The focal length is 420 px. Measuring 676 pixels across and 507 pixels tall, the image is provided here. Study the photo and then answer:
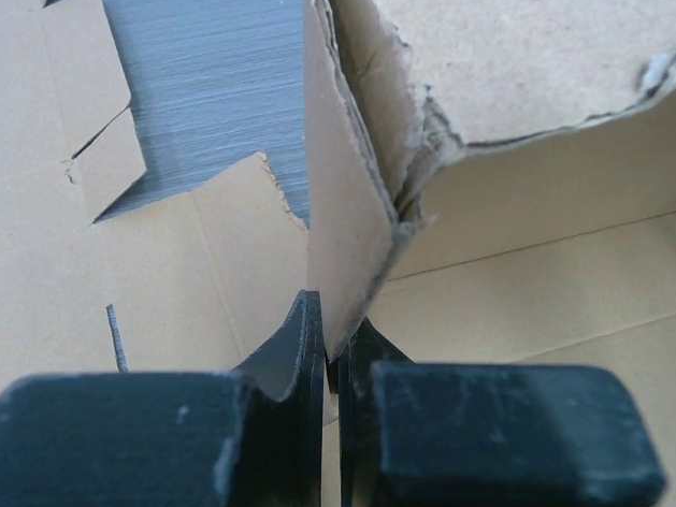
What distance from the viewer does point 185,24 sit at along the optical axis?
0.36 metres

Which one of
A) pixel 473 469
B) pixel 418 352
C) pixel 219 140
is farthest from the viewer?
pixel 219 140

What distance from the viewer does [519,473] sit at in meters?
0.03

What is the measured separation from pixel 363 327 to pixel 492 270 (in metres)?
0.17

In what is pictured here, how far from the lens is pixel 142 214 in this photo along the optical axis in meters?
0.28

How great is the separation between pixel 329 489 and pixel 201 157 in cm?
22.4

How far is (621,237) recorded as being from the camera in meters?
0.26

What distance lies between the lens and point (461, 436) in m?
0.03

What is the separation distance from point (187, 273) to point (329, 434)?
4.93 inches

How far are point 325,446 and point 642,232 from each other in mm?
233

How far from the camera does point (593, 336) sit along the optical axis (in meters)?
0.23

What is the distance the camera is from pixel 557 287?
0.25 meters

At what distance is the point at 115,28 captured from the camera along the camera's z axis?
359mm

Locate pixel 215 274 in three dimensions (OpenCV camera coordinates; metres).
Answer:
(-0.074, 0.013, 0.254)

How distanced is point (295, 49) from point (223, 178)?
0.14m

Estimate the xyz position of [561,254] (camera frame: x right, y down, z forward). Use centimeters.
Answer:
(13.7, 0.0, 25.7)

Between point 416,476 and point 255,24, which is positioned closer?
point 416,476

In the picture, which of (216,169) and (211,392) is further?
(216,169)

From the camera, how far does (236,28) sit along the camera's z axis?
0.36 m

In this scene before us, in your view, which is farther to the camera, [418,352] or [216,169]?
[216,169]

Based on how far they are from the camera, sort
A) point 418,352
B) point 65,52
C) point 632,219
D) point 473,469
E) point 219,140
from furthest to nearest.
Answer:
point 65,52 → point 219,140 → point 632,219 → point 418,352 → point 473,469

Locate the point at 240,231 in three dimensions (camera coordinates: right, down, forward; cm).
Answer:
(-6.0, -1.4, 26.2)

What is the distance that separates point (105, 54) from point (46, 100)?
0.06 meters
